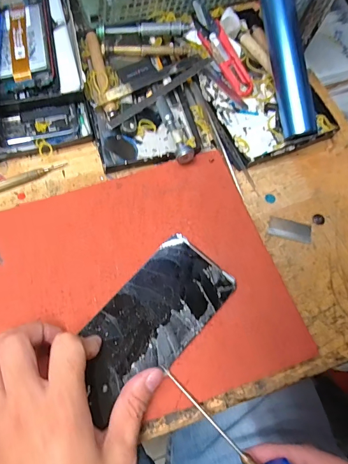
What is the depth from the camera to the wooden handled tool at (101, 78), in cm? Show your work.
Opposite edges: (87, 31), (111, 117)
Actual size across the line of sight ≈ 9.1 cm
Size in the image = √((111 - 87)² + (117 - 31)²) = 89 px
Focal length ≈ 360 px
Depth = focal length · actual size / size in the image = 360 · 9.1 / 89 = 36.8 cm
